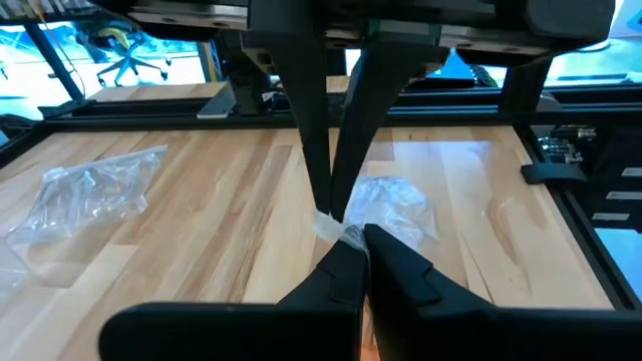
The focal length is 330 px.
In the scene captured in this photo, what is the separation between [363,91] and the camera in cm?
12.0

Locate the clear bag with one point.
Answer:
(348,233)

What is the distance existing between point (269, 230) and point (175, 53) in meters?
3.383

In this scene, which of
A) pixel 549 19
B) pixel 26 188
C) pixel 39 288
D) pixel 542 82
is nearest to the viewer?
pixel 549 19

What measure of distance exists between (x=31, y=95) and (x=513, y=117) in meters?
4.005

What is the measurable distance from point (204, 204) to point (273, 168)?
92mm

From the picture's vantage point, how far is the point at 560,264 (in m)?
0.263

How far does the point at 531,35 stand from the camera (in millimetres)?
109

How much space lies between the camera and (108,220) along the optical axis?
36.2 centimetres

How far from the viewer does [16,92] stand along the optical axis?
10.301 ft

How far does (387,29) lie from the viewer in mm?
117

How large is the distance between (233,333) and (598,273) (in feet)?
1.045

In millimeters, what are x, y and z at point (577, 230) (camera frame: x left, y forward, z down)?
(-226, 286, 41)

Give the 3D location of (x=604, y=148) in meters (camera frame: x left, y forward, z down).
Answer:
(-0.362, 0.414, -0.045)

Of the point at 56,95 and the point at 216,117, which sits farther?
the point at 56,95

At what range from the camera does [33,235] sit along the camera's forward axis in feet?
1.157

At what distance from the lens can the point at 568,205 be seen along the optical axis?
314mm
